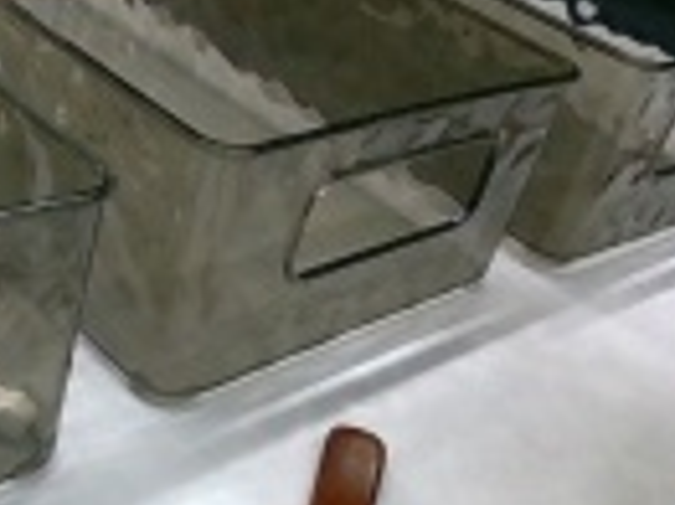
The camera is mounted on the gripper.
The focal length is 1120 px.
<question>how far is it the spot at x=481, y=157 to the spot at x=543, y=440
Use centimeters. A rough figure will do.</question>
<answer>About 9 centimeters</answer>
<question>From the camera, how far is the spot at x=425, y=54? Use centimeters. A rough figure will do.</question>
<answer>About 40 centimeters</answer>
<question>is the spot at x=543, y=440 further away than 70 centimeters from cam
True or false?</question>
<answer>False</answer>
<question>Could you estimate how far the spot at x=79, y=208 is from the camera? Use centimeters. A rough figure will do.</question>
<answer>About 21 centimeters</answer>
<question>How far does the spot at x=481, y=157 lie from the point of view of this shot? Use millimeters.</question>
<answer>About 355 millimeters</answer>
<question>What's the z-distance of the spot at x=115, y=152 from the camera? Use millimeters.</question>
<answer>About 267 millimeters</answer>
